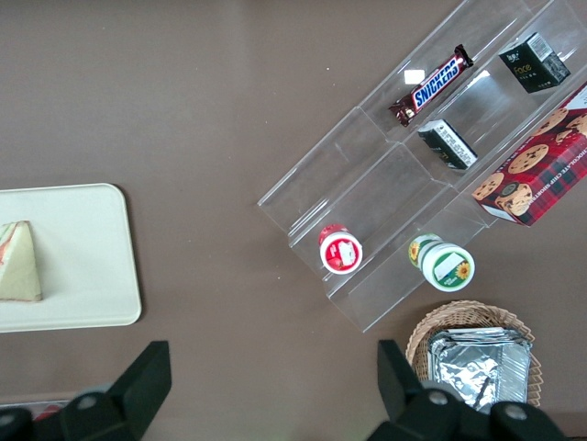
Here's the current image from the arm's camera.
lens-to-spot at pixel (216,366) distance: 0.656 m
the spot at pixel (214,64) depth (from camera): 0.566 m
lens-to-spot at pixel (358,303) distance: 0.609 m
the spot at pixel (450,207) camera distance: 0.562 m
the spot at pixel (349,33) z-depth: 0.558 m
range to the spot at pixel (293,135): 0.584 m
